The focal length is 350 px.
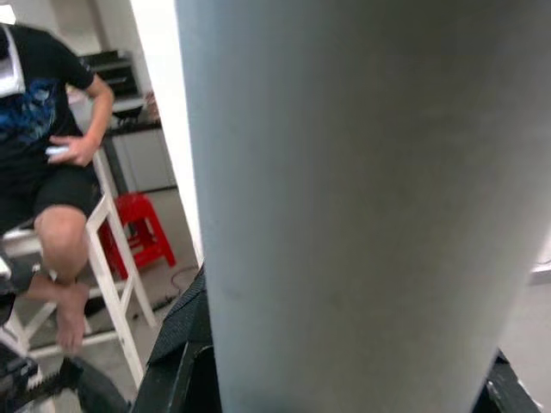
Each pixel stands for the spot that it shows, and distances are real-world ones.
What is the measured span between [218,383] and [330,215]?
41 mm

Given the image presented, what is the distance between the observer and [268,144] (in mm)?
46

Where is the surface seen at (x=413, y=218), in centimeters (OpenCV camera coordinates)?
(1.8, 0.2, 4.6)

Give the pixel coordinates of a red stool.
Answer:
(142, 237)

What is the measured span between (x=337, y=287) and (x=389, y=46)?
0.105ft

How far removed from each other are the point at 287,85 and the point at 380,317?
0.04 meters

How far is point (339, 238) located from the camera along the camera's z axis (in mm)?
47

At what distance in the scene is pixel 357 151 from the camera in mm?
45

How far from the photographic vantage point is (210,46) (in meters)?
0.04

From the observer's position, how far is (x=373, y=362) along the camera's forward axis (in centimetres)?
5.4

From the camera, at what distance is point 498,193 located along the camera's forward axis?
0.04m

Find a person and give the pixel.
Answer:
(52,146)

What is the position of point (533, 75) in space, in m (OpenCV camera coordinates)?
(0.030, -0.015, 0.041)

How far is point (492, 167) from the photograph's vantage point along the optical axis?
4.4 centimetres

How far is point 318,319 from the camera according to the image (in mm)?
52
